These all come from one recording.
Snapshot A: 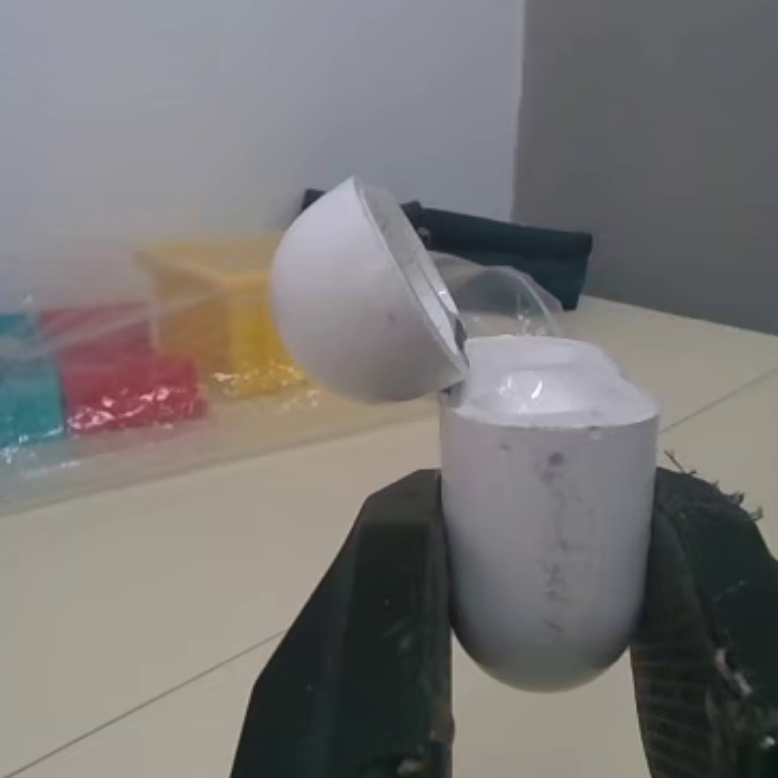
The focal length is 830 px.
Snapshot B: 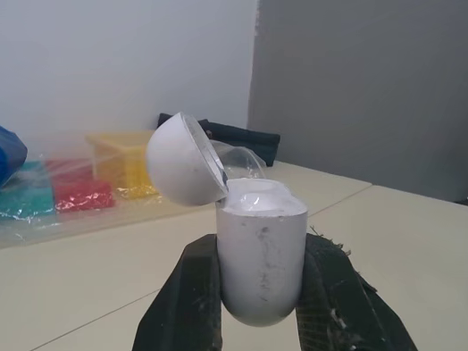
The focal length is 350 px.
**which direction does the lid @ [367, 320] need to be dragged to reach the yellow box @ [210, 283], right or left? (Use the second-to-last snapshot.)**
left

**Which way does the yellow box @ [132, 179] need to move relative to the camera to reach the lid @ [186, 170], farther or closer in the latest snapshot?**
closer

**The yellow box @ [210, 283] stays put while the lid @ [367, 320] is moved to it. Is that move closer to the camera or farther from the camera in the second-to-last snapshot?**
farther

